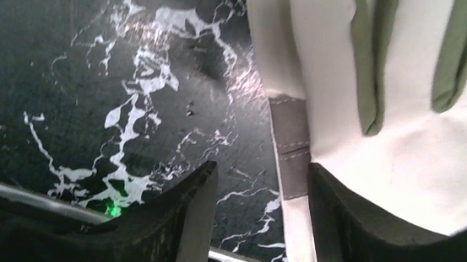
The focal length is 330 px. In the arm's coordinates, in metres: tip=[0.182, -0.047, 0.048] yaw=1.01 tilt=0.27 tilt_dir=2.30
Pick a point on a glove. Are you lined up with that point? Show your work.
Glove: at (417, 24)
Where the gripper would land: (257, 117)
Offset right in the picture ≈ 0.063 m
Offset up in the picture ≈ 0.059 m
Picture right, in the arm's axes = (cos(yaw), sin(yaw)) = (cos(1.01), sin(1.01)) = (0.532, 0.847)
Picture up, in the arm's axes = (-sin(yaw), cos(yaw)) = (-0.847, 0.532)
Move = offset right × picture right + offset up × picture up = 0.063 × (0.532, 0.847) + 0.059 × (-0.847, 0.532) = (-0.016, 0.085) m
New position = tip + move = (0.182, -0.047) + (-0.016, 0.085) = (0.166, 0.038) m
Length of the move = √((-0.016)² + 0.085²) = 0.086 m
Lined up (within 0.02 m)? 0.086 ≥ 0.02, so no
